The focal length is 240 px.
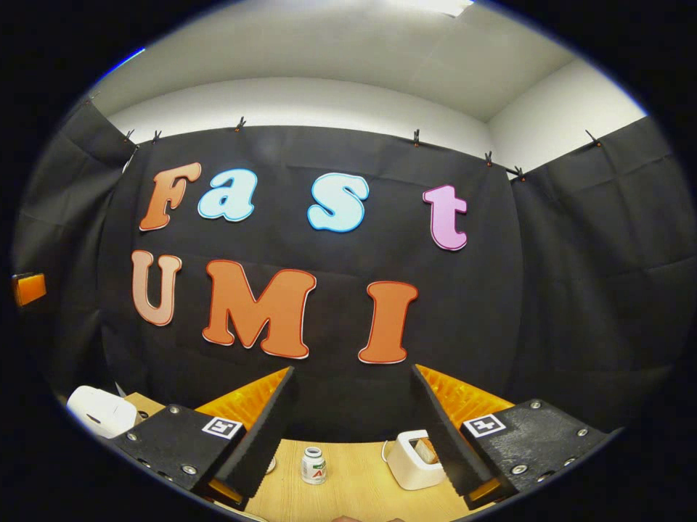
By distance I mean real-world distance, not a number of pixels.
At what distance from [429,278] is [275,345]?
0.55 m

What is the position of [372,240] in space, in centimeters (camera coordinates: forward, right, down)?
(74.5, 7.8, -7.6)

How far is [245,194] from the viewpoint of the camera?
0.74 metres

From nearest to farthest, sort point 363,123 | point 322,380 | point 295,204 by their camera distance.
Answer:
point 322,380, point 295,204, point 363,123

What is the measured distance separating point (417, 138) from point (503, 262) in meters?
0.71

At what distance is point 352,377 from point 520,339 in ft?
2.16

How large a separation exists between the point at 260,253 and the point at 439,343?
675 mm

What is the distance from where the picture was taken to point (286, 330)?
0.66 meters

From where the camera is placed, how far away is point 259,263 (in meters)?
0.69

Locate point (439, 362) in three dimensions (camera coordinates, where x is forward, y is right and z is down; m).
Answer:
(0.678, 0.308, 0.388)

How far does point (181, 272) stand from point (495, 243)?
1.18 metres

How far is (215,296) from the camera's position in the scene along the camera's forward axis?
2.158ft

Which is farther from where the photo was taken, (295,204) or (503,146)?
(503,146)

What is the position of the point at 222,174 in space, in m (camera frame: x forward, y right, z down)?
(0.746, -0.486, -0.382)

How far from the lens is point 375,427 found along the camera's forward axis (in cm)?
61.7

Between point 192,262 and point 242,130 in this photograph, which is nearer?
point 192,262

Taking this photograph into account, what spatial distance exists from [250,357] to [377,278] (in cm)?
50.5

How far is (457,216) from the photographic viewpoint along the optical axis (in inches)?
31.66

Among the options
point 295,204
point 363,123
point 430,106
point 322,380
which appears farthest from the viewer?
point 430,106

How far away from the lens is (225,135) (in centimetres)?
79.3

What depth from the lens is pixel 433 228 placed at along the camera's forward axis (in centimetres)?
77.3

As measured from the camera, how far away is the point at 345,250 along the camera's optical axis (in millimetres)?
729

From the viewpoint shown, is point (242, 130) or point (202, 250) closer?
point (202, 250)
